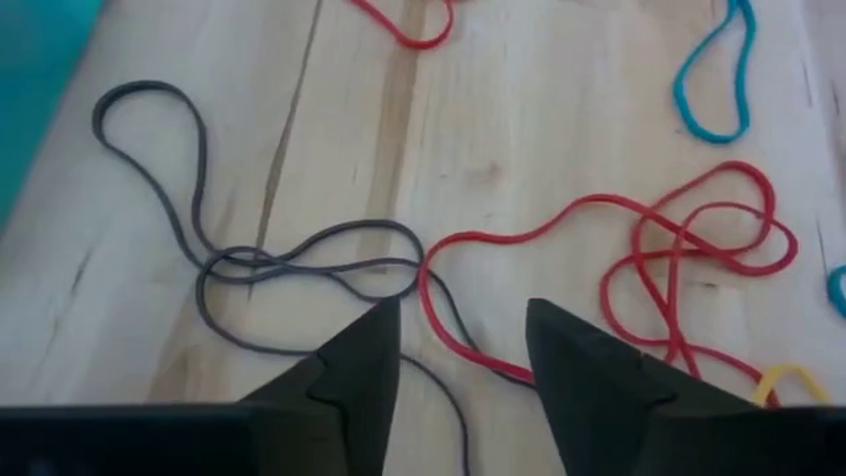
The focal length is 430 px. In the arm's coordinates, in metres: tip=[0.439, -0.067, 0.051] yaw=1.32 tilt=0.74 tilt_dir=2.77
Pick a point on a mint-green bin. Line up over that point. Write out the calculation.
Mint-green bin: at (45, 25)
Spot straight below the gripper: (446, 339)
Gap right in the image ≈ -0.140 m
Gap up in the image ≈ 0.098 m
Image right, in the arm's axes = (cos(yaw), sin(yaw)) = (cos(1.32), sin(1.32)) = (0.248, 0.969)
Image up, in the arm's axes = (-sin(yaw), cos(yaw)) = (-0.969, 0.248)
Move = gap right · image right + gap up · image up = -0.140 · (0.248, 0.969) + 0.098 · (-0.969, 0.248) = (-0.130, -0.111) m
New position = tip + move = (0.439, -0.067) + (-0.130, -0.111) = (0.309, -0.178) m
Distance to move = √((-0.130)² + (-0.111)²) = 0.171 m
Lined up before moving (within 0.02 m)? 0.171 ≥ 0.02, so no
